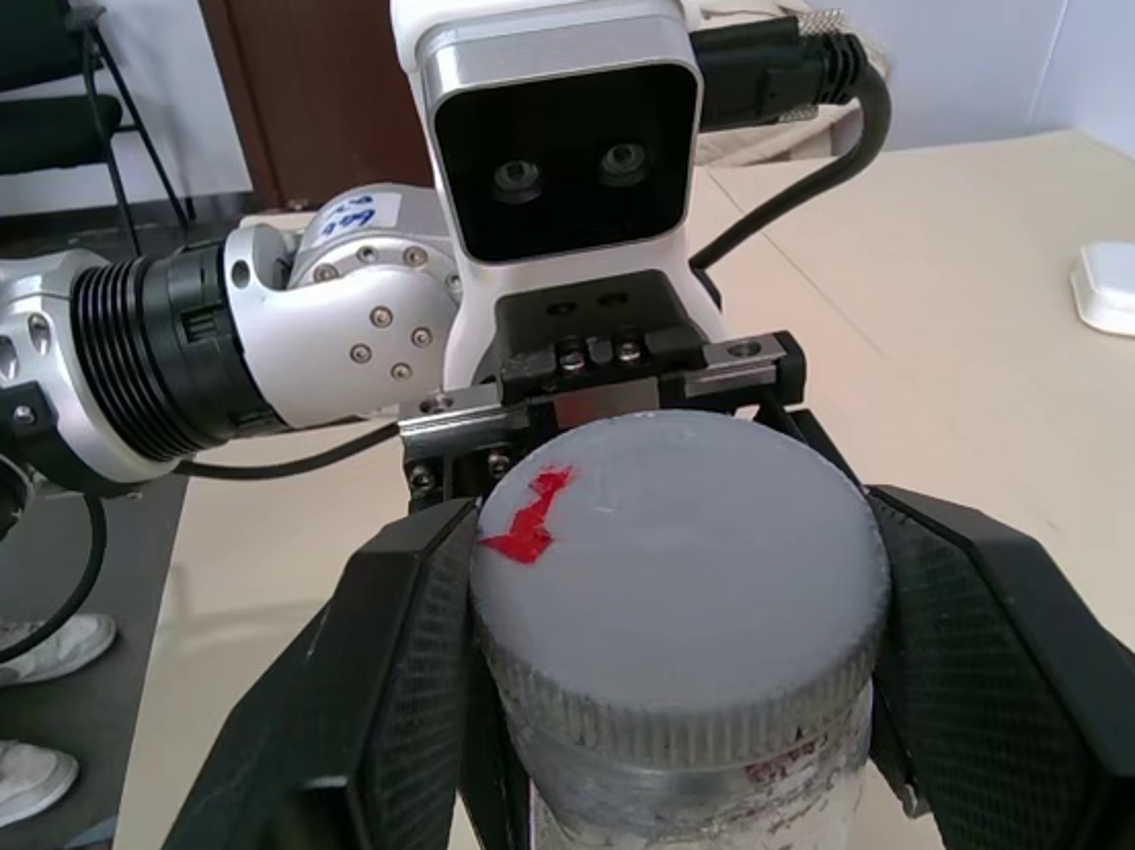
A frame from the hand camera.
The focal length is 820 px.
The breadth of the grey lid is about 4 cm.
